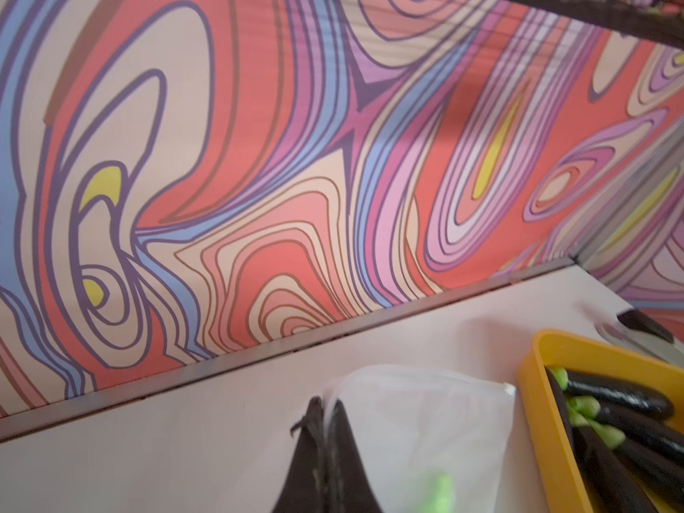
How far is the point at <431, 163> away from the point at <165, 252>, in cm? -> 31.0
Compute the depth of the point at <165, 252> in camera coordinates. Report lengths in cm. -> 26.4
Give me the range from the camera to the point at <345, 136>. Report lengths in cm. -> 28.1
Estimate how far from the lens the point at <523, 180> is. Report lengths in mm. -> 463
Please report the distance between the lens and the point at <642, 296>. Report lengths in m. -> 0.659
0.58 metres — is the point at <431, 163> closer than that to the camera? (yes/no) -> yes
